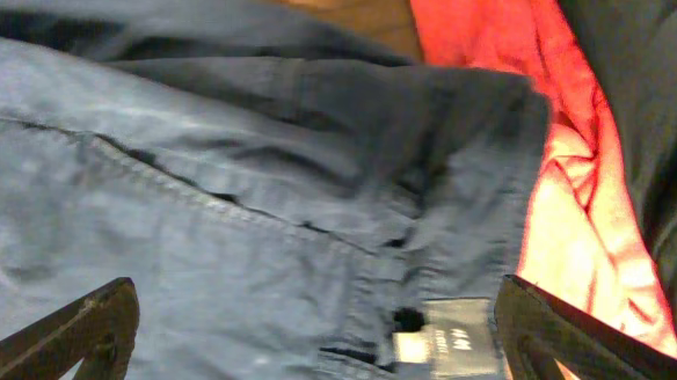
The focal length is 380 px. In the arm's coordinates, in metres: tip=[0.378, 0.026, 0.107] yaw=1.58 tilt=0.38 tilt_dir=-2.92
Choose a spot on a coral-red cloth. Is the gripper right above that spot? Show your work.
Coral-red cloth: at (492, 22)
Where the gripper would land: (331, 224)
Error right in the image ≈ 0.079 m
Error up in the image ≈ 0.104 m
Image right, in the arm's axes = (cos(yaw), sin(yaw)) = (cos(1.58), sin(1.58)) = (-0.009, 1.000)
Image up, in the arm's axes = (-sin(yaw), cos(yaw)) = (-1.000, -0.009)
Move = error right * image right + error up * image up = 0.079 * (-0.009, 1.000) + 0.104 * (-1.000, -0.009) = (-0.105, 0.078) m
New position = tip + move = (0.378, 0.026) + (-0.105, 0.078) = (0.273, 0.104) m
Distance to move = sqrt((-0.105)^2 + 0.078^2) = 0.131 m
Lined up (within 0.02 m)? 0.131 >= 0.02, so no
